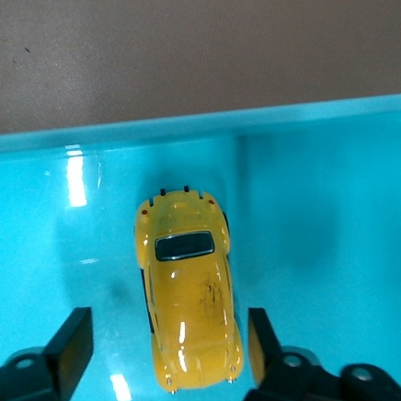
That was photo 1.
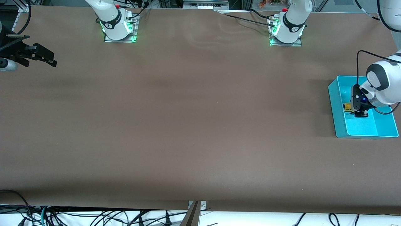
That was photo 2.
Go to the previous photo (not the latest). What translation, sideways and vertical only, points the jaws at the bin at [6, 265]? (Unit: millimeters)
82 mm to the left and 22 mm up
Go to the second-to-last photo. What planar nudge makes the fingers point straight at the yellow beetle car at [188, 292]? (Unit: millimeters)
9 mm to the right and 22 mm up
